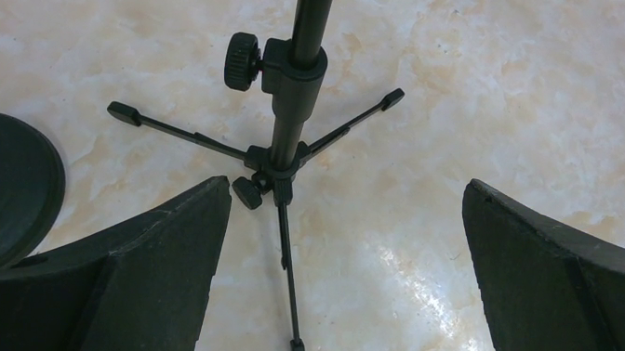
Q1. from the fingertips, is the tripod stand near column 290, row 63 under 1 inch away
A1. Nope.

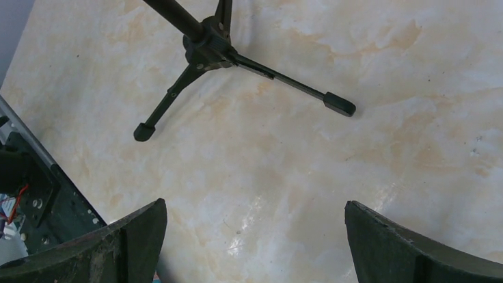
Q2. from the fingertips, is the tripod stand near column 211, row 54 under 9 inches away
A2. Yep.

